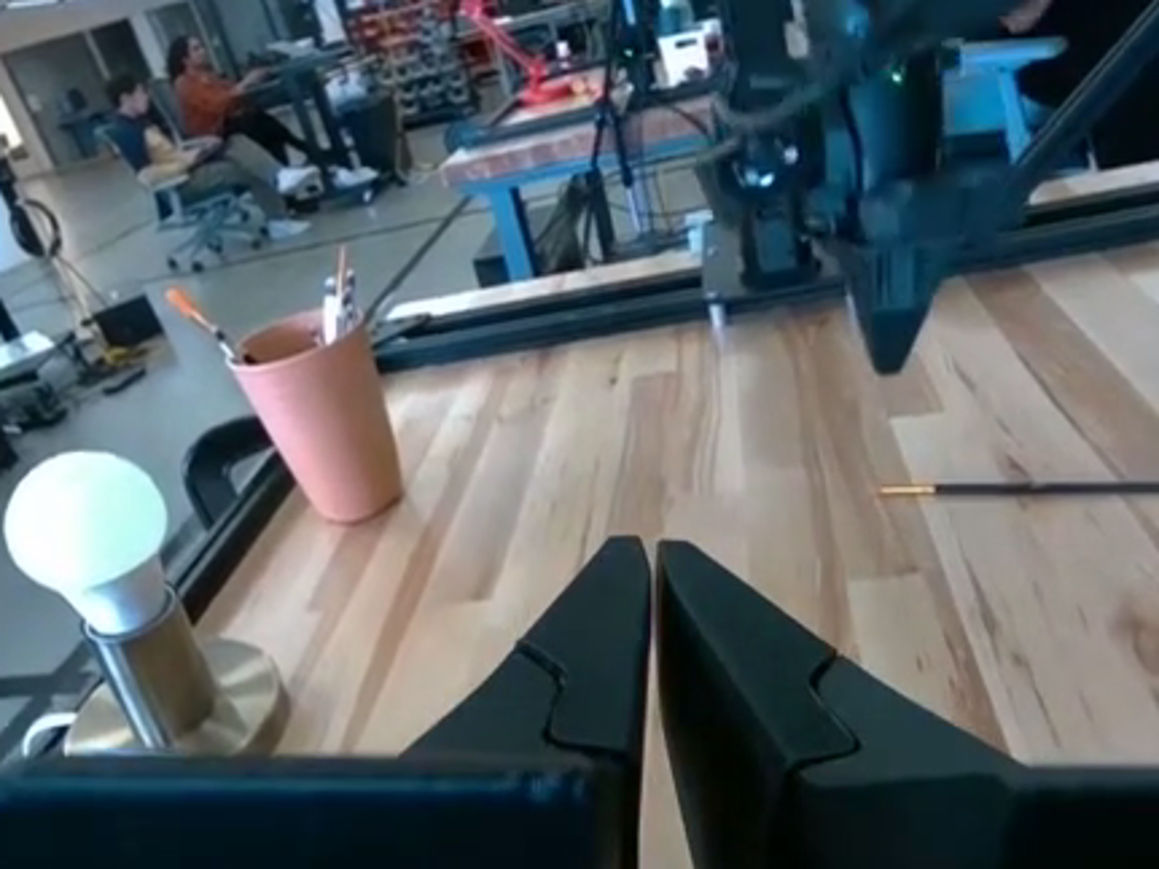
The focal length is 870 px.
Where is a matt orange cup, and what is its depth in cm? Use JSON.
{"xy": [313, 383], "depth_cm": 51.1}
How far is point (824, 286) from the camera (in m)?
0.693
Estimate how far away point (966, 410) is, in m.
0.510
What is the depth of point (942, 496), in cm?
44.5
